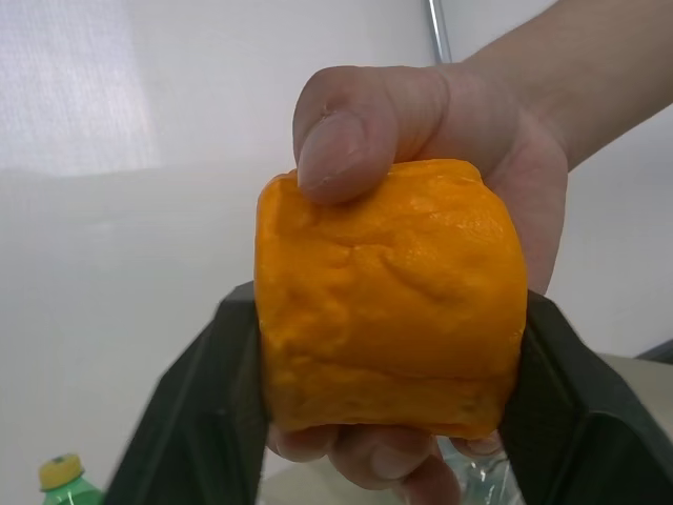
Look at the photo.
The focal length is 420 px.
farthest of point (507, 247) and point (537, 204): point (537, 204)
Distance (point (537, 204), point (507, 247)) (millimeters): 90
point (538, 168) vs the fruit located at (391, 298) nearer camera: fruit located at (391, 298)
